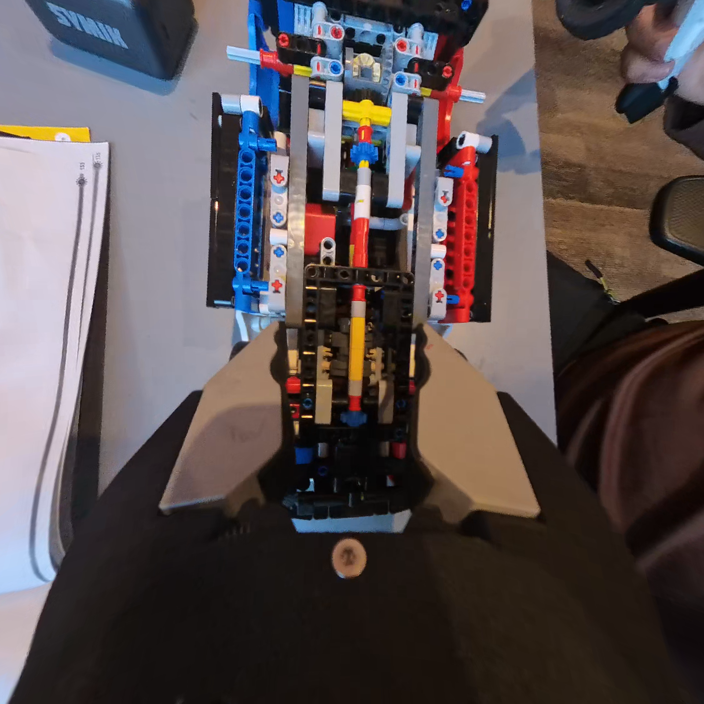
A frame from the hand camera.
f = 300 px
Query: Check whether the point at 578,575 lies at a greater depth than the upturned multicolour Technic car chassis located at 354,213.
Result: No.
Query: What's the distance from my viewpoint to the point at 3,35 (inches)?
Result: 7.3 inches.
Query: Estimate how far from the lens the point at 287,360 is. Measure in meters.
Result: 0.127 meters.
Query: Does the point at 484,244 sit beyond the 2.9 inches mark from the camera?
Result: Yes.
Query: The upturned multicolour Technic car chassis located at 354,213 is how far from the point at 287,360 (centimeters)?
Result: 8.0 centimeters.
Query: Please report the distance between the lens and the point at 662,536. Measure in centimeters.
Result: 24.3 centimeters.
